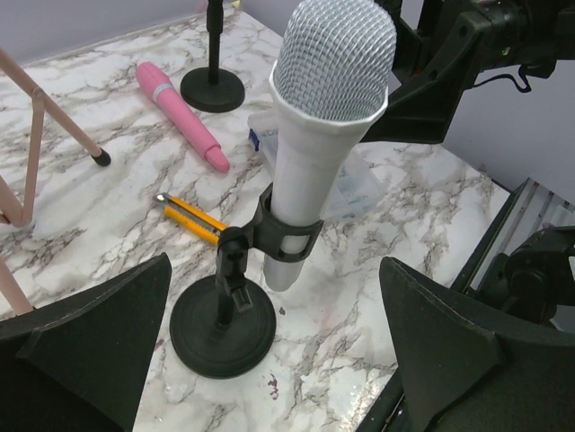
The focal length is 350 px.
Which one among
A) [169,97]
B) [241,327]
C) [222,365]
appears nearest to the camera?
[222,365]

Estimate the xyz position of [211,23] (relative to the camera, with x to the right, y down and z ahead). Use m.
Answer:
(-0.115, -0.287, 0.510)

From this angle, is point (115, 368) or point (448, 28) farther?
point (448, 28)

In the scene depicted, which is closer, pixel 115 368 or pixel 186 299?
pixel 115 368

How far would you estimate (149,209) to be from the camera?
45.8 cm

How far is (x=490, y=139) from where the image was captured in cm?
64.6

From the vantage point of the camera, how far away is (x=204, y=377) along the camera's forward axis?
359 mm

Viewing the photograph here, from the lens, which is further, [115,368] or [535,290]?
[535,290]

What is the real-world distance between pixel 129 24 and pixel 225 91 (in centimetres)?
26.2

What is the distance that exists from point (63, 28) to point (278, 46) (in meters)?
0.393

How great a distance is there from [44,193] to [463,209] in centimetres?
60.9

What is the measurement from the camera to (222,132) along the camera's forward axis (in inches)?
22.18

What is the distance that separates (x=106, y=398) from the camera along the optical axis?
0.318ft

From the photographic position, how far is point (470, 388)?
76 mm

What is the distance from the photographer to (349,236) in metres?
0.497

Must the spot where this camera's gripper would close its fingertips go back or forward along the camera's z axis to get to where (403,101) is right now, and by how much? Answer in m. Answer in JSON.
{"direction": "forward", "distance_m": 0.128}

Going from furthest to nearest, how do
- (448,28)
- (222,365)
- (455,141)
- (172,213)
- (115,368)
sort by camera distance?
(455,141), (172,213), (222,365), (448,28), (115,368)

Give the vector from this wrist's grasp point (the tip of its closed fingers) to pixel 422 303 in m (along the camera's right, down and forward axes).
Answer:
(0.045, 0.005, -0.047)

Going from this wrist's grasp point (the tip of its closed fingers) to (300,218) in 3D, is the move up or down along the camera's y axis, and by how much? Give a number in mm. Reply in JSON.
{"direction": "up", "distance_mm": 20}

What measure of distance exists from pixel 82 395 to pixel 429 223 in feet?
1.735

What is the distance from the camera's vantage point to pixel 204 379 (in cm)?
35.8

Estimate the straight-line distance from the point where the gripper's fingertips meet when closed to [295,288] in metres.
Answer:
0.294

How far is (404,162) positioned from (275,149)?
245mm

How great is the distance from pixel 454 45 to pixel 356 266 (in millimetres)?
292

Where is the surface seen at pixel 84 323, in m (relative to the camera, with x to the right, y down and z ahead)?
(-0.051, 0.026, 0.087)

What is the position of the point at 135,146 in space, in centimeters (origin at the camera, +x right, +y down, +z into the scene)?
(-22.7, -10.8, 51.2)

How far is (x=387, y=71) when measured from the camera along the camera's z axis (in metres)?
0.139
